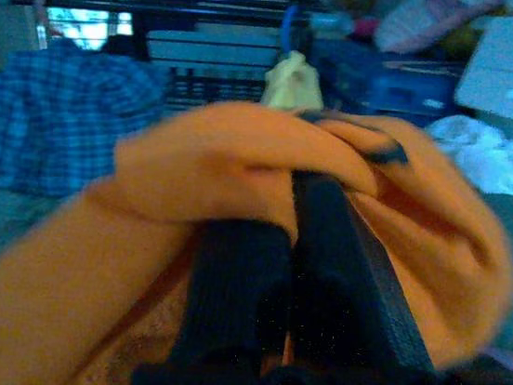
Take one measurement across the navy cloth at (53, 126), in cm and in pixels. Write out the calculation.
True size ~ 22.5 cm
Opposite edges: (45, 195), (64, 39)
Size in pixels = sqrt((64 - 45)**2 + (195 - 39)**2) = 157 px
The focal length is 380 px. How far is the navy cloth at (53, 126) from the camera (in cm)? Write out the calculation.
Distance from the camera = focal length * true size / size in pixels = 380 * 22.5 / 157 = 54.5 cm
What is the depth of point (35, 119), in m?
0.505
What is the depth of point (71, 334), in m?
0.075
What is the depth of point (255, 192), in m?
0.062
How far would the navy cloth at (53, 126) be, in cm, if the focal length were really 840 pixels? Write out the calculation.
Distance from the camera = focal length * true size / size in pixels = 840 * 22.5 / 157 = 120.4 cm
